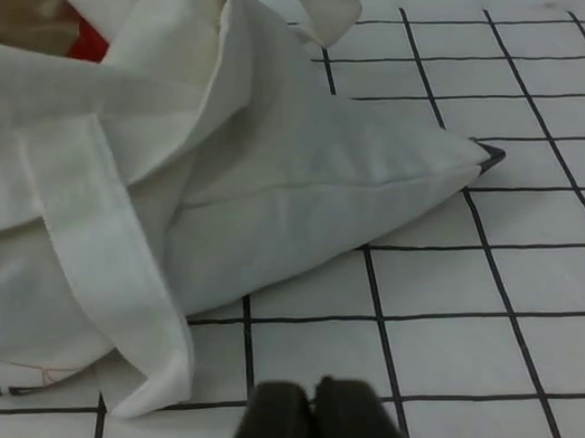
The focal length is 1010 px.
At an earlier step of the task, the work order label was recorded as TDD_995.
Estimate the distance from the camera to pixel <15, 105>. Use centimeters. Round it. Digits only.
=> 28
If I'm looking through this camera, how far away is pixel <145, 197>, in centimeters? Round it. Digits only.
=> 30
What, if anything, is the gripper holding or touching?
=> The gripper does not appear to be holding anything.
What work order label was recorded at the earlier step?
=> The recorded work order label was TDD_995.
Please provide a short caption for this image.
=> White fabric bag on gridded surface
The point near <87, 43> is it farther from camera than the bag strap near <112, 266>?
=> yes
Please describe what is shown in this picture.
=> The picture shows a white fabric bag with straps lying on a white surface patterned with a grid of black lines, with part of a dark gripper visible at the bottom edge.
